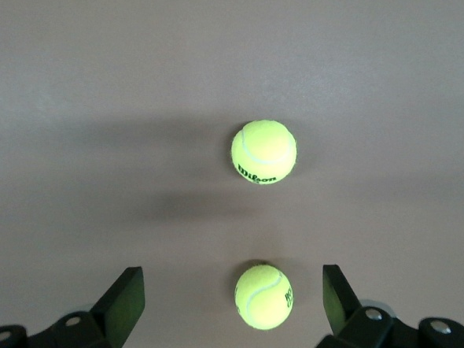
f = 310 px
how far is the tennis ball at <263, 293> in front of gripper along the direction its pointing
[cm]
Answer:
Approximately 15.4 centimeters
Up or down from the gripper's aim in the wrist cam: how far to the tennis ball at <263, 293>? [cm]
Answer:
10.3 centimeters down
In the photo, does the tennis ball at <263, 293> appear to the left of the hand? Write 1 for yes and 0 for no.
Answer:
0
